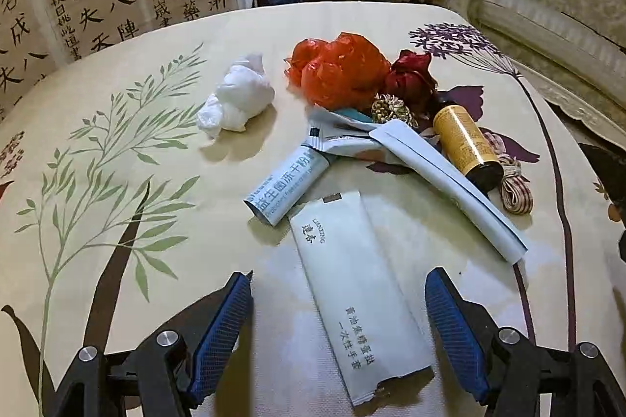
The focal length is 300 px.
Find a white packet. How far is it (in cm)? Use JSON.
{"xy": [372, 330], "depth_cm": 10.2}
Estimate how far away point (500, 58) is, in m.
0.253
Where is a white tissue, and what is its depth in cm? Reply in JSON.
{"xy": [244, 93], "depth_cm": 16.3}
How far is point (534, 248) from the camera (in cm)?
12.8
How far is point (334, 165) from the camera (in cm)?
16.2
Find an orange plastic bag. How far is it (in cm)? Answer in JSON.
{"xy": [340, 73], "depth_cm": 16.5}
